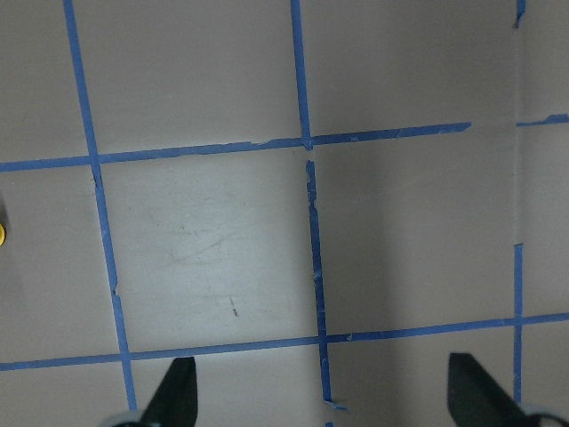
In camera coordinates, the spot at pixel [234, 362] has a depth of 19.9 in.
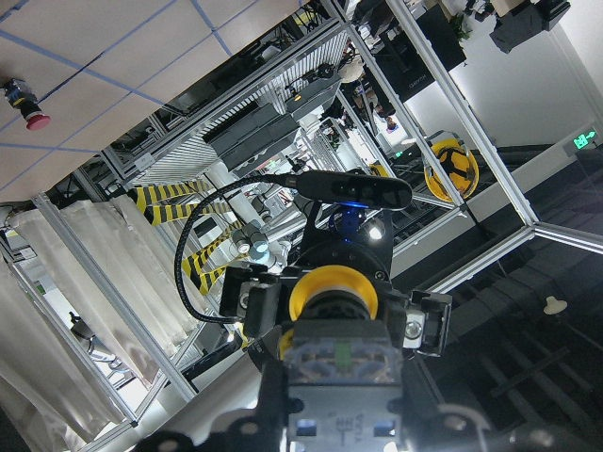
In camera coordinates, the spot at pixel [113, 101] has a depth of 40.5 in.
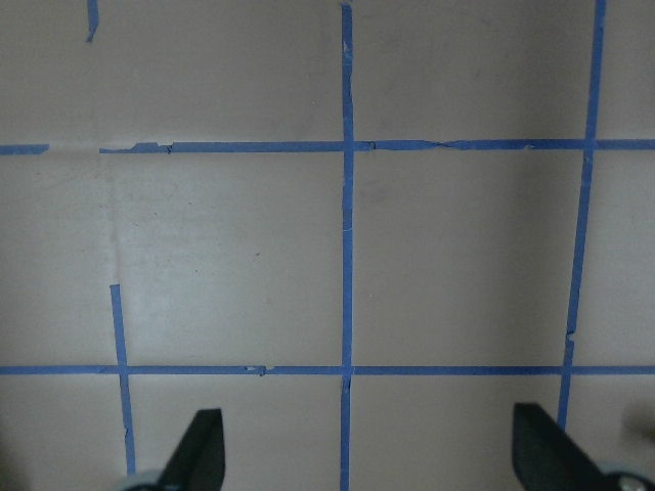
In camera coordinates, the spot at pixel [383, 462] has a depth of 21.3 in.
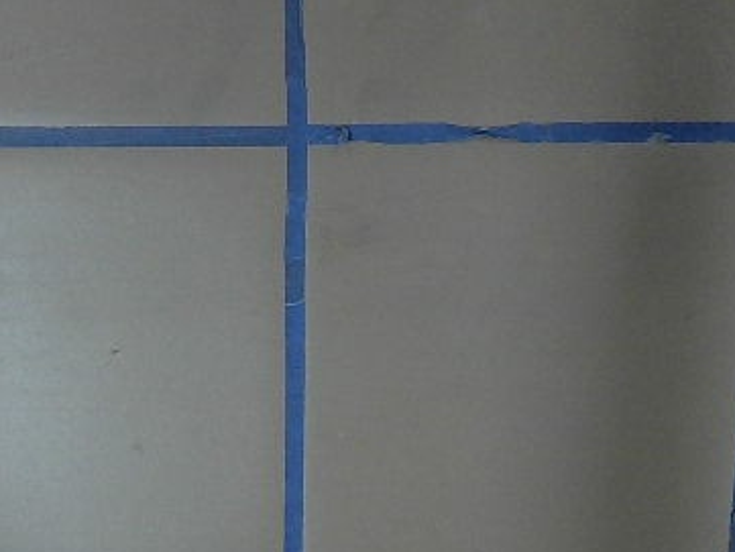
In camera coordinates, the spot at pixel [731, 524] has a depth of 20.6 in.
